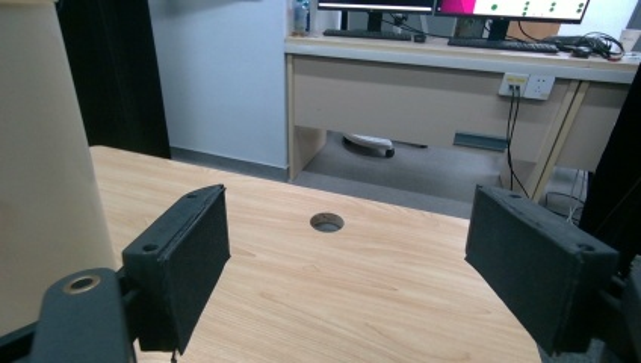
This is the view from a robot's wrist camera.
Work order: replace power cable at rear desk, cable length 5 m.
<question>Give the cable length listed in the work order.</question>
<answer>5 m</answer>
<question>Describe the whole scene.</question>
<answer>Two dark gripper fingers are held open above a light wood-grain tabletop in what looks like an office. Behind it, a desk holds monitors, keyboards and tangled cables, with a power outlet on its front panel.</answer>
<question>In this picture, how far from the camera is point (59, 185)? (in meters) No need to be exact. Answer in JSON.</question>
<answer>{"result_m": 0.16}</answer>
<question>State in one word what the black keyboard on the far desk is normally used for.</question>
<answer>Typing</answer>
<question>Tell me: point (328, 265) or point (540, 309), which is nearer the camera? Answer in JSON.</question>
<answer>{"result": "point (540, 309)"}</answer>
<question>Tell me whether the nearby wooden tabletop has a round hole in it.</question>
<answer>Yes, the nearby wooden tabletop has a round hole in it.</answer>
